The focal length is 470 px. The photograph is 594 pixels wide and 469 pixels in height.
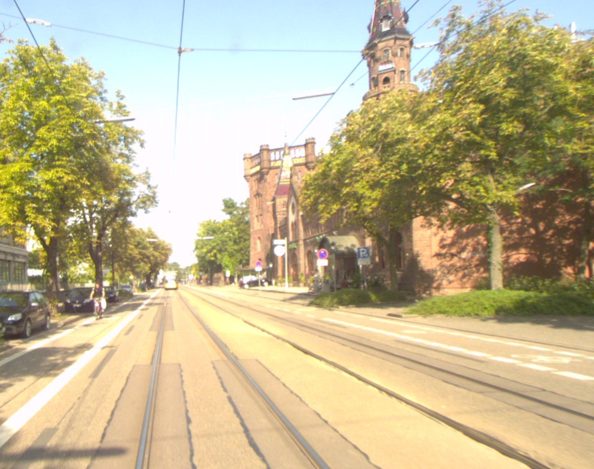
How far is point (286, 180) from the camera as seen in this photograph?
6461 cm

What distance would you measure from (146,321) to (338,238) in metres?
21.6

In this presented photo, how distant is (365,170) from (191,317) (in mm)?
9093

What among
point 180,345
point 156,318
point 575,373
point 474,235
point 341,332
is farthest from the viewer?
point 474,235

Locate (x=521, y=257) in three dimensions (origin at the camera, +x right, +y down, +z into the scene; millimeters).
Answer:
(11468, 1460, 29950)

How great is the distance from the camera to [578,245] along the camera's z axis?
2952cm

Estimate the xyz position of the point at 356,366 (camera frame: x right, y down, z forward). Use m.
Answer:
(0.94, 2.38, 8.75)

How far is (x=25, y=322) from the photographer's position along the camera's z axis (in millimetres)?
12373

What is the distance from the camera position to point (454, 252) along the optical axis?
100 feet

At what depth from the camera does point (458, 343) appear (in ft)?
40.8

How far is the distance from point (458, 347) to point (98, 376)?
803cm

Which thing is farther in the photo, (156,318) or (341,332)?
(156,318)

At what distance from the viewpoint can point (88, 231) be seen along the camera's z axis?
98.7 feet

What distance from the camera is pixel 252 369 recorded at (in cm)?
826

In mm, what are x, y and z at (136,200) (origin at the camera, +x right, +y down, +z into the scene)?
(-12410, -2803, 34435)

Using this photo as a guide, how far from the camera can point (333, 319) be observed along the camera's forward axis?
61.4ft

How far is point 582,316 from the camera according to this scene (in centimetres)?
1760

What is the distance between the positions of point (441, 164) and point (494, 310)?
520cm

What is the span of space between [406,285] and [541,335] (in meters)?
18.0

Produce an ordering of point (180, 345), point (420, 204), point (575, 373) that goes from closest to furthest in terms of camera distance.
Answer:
point (575, 373)
point (180, 345)
point (420, 204)

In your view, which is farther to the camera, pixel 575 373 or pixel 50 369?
pixel 575 373

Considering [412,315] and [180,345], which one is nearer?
[180,345]

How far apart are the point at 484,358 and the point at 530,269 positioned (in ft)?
70.3
